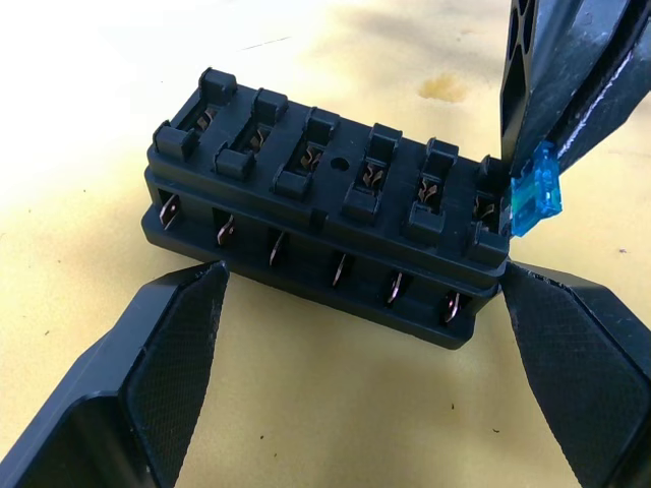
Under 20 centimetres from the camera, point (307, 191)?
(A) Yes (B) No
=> (A) Yes
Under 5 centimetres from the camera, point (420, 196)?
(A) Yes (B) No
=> (B) No
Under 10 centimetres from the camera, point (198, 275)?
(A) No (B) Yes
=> (B) Yes
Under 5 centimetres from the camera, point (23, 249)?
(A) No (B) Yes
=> (A) No
